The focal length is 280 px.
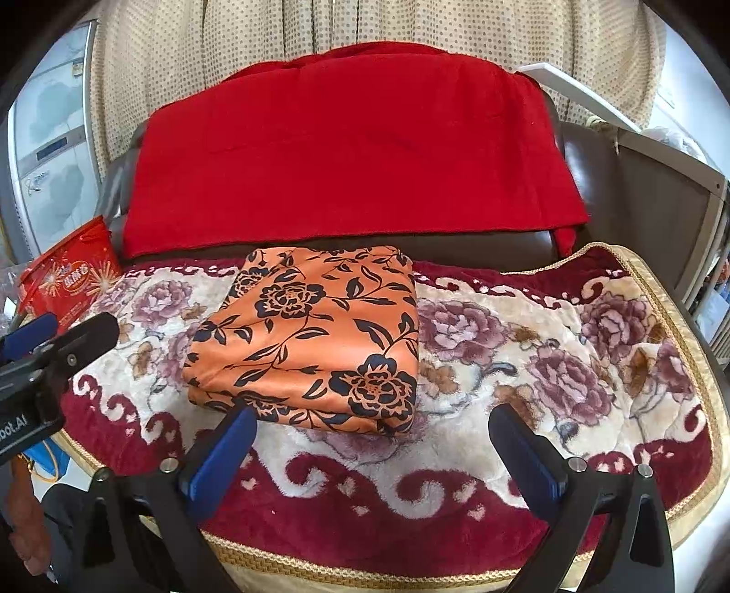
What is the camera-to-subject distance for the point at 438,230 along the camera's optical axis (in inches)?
20.77

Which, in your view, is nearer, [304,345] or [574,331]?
[304,345]

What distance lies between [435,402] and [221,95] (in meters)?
0.901

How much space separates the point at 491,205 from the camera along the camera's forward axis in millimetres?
512

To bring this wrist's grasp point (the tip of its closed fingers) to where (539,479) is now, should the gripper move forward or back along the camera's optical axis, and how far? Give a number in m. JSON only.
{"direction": "back", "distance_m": 0.066}

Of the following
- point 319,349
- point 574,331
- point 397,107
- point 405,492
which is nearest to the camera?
point 405,492

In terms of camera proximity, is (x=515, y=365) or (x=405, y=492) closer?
(x=405, y=492)

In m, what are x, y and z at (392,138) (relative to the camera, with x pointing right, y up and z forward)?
(0.052, 0.377, 0.512)

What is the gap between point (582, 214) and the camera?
1.622 feet

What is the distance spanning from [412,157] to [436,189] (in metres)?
0.087

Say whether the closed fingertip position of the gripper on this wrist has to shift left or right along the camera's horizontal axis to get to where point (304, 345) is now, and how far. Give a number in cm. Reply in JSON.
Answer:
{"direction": "left", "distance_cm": 6.5}

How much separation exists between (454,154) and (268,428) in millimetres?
592

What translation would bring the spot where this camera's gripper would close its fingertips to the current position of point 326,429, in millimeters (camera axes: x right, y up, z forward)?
(-40, -71, 122)

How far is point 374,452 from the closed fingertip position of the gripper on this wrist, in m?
0.148

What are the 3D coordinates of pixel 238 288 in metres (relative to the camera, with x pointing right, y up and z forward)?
(-0.167, 0.036, 0.336)

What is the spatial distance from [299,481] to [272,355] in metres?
0.129

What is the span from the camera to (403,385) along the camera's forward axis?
25.2 cm

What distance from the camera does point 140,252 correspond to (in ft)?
2.022

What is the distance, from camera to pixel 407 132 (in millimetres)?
506

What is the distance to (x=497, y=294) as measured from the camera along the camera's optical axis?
0.441 metres

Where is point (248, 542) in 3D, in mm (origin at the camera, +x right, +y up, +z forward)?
(-105, -201, 172)

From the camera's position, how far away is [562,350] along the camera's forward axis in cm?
32.9

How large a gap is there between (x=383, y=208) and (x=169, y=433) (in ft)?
1.734

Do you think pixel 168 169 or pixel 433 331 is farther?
pixel 168 169

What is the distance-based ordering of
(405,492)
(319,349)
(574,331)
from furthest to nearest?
1. (574,331)
2. (319,349)
3. (405,492)

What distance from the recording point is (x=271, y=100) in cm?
52.1

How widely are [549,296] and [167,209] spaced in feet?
3.065
